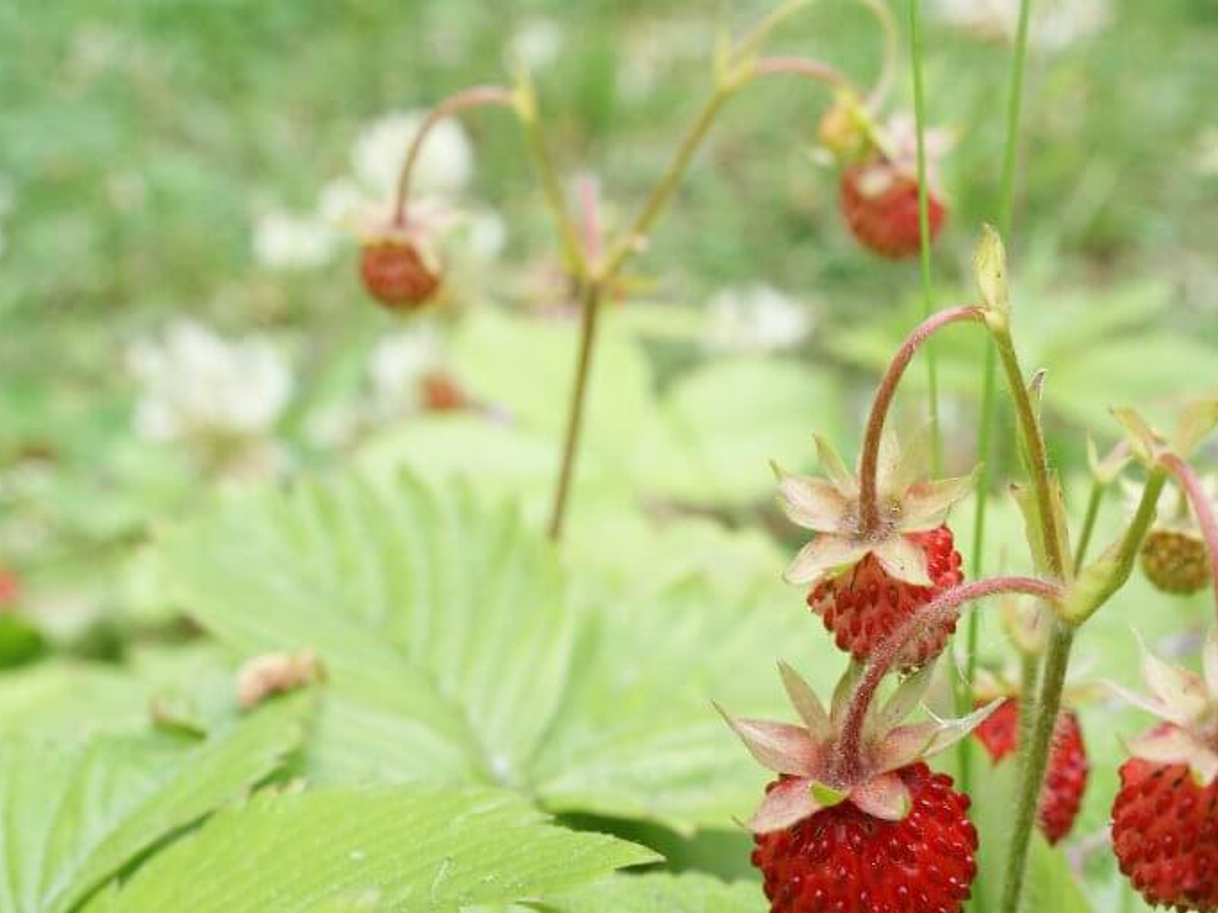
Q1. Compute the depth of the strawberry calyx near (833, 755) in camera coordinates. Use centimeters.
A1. 12.9 centimetres

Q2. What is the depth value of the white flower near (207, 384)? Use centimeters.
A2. 29.8 centimetres

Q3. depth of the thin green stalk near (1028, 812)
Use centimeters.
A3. 13.2 centimetres

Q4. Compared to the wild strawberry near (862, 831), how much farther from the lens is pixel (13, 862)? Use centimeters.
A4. 2.5 centimetres

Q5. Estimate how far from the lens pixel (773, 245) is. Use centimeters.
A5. 41.4 centimetres

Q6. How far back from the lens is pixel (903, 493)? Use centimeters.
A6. 13.3 centimetres

